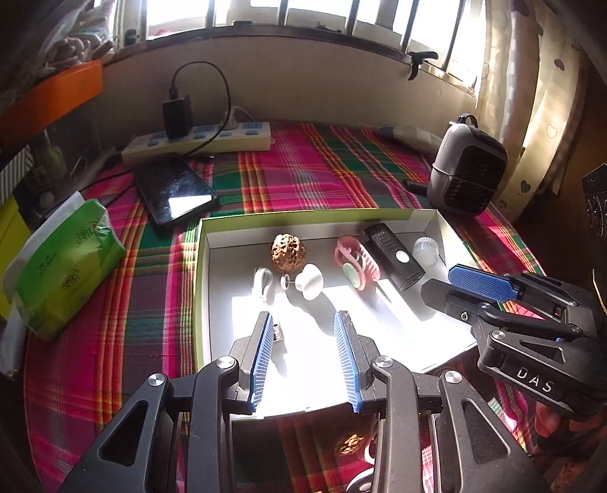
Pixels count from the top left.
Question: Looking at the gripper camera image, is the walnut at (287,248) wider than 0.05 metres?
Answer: No

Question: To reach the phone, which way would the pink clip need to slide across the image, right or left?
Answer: Left

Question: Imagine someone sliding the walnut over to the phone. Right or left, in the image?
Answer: Left

